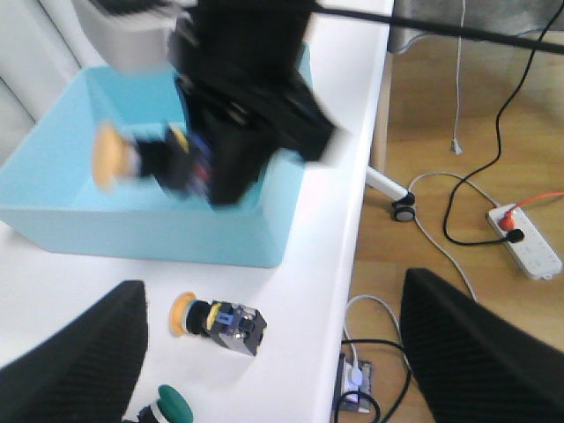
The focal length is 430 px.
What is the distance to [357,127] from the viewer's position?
51.5cm

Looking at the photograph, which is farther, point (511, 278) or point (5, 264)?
point (511, 278)

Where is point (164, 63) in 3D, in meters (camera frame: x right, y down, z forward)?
(-0.064, -0.070, 0.236)

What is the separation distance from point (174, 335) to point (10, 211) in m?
0.206

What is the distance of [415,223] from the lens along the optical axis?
4.297ft

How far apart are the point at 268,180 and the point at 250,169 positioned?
0.083 metres

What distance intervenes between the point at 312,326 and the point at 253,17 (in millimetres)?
261

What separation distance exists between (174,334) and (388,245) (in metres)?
0.980

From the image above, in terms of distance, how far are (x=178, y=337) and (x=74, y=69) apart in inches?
18.65

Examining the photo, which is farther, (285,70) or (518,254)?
(518,254)

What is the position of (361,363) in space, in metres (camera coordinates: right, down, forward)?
(0.197, 0.427, 1.082)

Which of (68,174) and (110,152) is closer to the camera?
(110,152)

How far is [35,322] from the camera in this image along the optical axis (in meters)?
0.451

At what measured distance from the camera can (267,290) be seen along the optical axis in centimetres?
40.4

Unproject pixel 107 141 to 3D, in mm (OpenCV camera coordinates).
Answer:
(-108, -31, 269)

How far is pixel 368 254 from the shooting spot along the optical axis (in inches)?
50.53

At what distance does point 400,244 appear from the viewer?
1.280 m

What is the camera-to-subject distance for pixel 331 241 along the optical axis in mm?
420

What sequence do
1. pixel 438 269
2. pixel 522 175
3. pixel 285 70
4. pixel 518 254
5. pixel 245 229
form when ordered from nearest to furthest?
pixel 285 70 < pixel 245 229 < pixel 518 254 < pixel 438 269 < pixel 522 175

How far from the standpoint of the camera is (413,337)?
10.4 centimetres

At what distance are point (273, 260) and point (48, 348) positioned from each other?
0.331 meters

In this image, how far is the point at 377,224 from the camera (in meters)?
1.344

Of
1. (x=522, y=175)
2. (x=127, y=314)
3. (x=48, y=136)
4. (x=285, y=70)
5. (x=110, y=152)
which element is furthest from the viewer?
(x=522, y=175)
